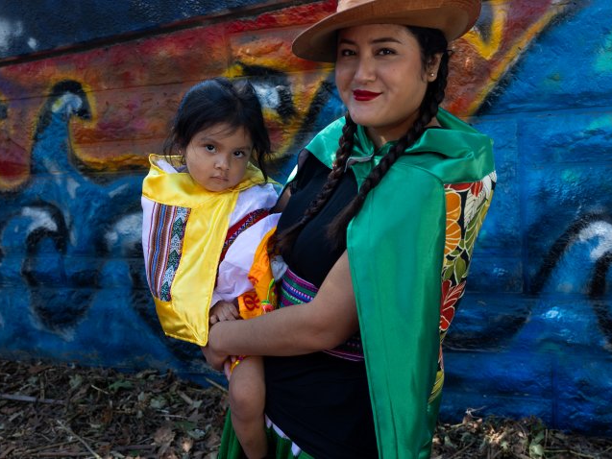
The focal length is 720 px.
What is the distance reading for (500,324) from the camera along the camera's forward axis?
3481 mm

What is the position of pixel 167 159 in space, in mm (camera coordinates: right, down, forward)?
(-470, -237, 2466)

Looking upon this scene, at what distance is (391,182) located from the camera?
5.47 feet

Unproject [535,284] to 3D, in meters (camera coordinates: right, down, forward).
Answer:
(1.10, 0.26, 3.40)

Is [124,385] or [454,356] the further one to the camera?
[124,385]

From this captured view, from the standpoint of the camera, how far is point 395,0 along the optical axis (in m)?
1.64

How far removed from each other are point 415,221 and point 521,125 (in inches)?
77.2

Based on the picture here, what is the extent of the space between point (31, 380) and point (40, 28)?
221cm

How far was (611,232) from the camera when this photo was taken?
10.6ft

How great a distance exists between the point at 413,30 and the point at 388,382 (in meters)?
0.86

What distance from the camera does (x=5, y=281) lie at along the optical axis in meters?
4.93

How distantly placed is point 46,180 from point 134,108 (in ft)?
2.81

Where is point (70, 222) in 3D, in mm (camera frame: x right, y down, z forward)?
(-1484, -45, 4600)

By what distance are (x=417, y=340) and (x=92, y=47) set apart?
3.35 meters

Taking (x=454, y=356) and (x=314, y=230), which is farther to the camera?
(x=454, y=356)

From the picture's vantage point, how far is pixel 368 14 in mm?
1691

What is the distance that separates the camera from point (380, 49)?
1764mm

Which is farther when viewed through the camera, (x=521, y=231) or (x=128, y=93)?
(x=128, y=93)

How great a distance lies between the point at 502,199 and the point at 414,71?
180 centimetres

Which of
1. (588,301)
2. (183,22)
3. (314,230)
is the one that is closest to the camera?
(314,230)

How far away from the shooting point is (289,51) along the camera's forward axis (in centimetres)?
376

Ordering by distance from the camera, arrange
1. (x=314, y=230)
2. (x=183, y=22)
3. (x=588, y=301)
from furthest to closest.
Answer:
(x=183, y=22) → (x=588, y=301) → (x=314, y=230)

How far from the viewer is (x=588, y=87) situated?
319 cm
